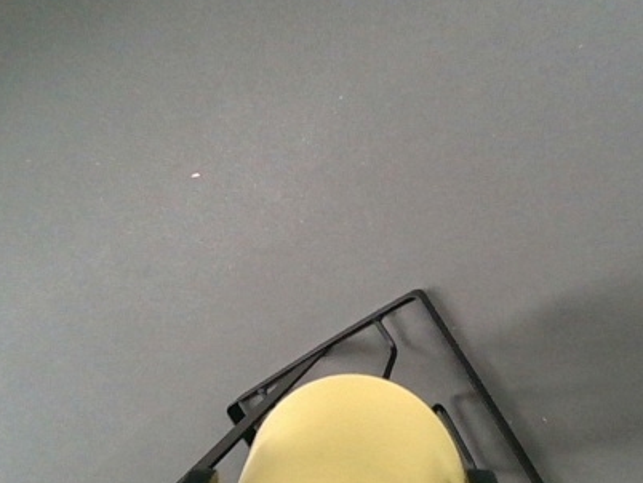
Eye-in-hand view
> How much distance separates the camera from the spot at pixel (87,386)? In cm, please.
38.8
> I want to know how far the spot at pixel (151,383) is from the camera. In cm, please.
37.2
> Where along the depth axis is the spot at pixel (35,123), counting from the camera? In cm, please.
37.2
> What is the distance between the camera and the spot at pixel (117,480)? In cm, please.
39.1
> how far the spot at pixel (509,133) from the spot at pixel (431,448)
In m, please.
0.183
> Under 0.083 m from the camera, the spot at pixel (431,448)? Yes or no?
No.
